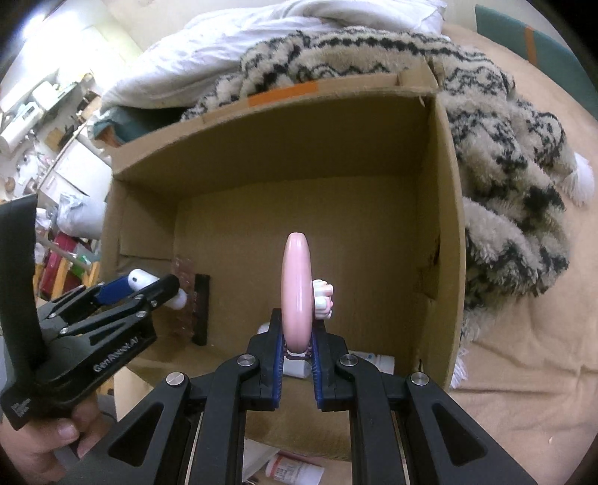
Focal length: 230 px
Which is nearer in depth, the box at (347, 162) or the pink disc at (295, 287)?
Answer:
The nearer to the camera, of the box at (347, 162) and the pink disc at (295, 287), is the pink disc.
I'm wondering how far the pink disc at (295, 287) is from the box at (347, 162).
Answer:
A straight line from the box at (347, 162) to the pink disc at (295, 287) would be 12 centimetres long.
